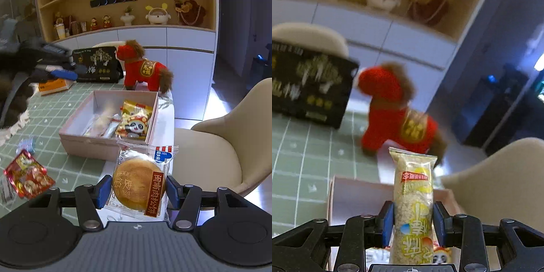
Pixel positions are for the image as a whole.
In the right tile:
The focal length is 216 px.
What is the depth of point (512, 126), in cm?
204.3
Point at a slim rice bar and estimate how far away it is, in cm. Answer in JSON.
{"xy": [413, 194], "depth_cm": 14.3}
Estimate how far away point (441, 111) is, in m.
2.65
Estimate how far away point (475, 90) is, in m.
2.09
